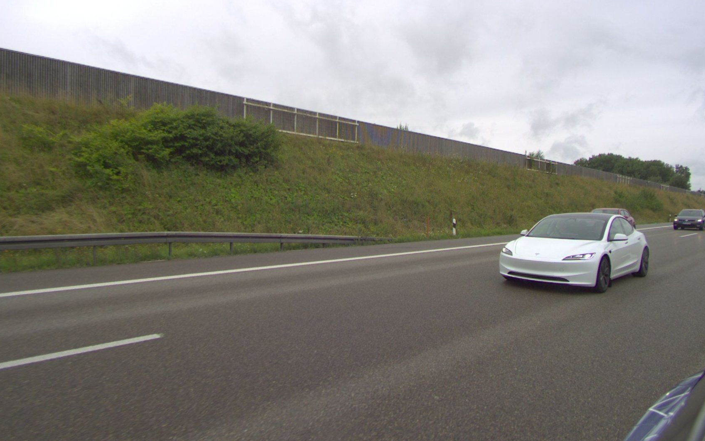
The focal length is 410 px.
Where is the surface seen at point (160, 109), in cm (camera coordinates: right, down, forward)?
(-935, -516, 1940)

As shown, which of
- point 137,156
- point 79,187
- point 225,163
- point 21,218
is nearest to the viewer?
point 21,218

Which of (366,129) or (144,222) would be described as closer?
(144,222)

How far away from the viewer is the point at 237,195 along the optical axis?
19052 millimetres

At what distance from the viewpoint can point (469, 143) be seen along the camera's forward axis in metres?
46.1

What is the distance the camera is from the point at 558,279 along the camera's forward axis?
7.81 m

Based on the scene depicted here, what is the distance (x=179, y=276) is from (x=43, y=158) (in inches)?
425

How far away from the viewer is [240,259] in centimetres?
1155

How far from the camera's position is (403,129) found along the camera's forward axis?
3814 centimetres

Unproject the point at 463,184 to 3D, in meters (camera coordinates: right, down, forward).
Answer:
(9.64, -3.04, 36.65)

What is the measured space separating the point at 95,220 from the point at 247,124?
994cm

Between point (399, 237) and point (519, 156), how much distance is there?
1633 inches

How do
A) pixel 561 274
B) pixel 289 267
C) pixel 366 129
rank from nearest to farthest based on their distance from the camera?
pixel 561 274
pixel 289 267
pixel 366 129

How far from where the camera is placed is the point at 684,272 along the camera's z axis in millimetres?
10227

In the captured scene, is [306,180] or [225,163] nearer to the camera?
[225,163]

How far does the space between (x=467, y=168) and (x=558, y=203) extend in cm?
1167

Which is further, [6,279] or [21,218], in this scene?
[21,218]

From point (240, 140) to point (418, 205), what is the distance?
12.9 metres

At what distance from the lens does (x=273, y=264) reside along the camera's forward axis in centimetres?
1073

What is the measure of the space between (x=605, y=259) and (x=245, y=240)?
1008cm

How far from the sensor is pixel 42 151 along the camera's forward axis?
15381 millimetres

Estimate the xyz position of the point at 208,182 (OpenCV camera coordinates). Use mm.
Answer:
(-6675, -1701, 18788)

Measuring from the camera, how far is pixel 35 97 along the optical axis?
18.1 metres
